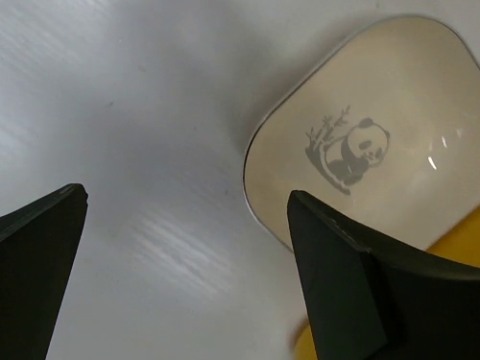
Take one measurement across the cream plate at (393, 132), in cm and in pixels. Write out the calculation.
Real size: about 15.4 cm
Opposite edges: (279, 237), (478, 67)
Apparent size = sqrt((478 - 279)^2 + (237 - 67)^2) = 262 px
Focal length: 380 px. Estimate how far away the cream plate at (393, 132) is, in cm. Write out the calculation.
Distance from the camera = focal length * real size / apparent size = 380 * 15.4 / 262 = 22.3 cm
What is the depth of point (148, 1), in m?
0.195
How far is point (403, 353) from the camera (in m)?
0.068
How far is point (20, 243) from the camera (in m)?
0.098
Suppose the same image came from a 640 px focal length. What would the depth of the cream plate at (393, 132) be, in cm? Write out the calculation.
Distance from the camera = focal length * real size / apparent size = 640 * 15.4 / 262 = 37.6 cm
